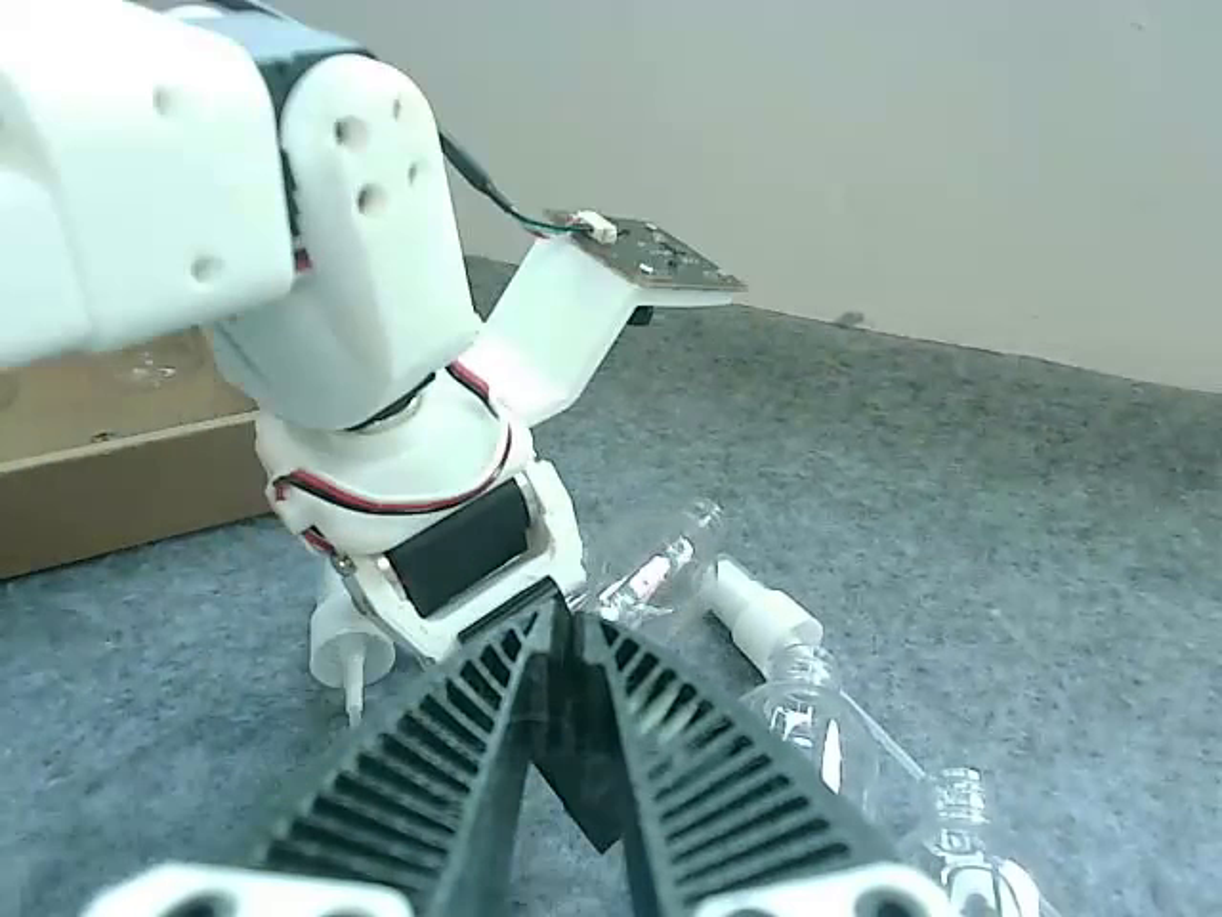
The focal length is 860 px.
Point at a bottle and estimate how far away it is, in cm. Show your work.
Location: (799, 702)
Edge pixels: (769, 661), (878, 768)
Size in pixels = √((878 − 769)² + (768 − 661)²) = 153 px
Physical size ≈ 3.9 cm
Depth = focal length × physical size / size in pixels = 860 × 3.9 / 153 = 21.9 cm
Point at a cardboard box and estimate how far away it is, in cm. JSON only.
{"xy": [125, 453], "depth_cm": 26.3}
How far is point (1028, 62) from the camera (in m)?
0.368
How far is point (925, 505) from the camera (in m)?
0.338
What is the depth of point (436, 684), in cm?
10.5
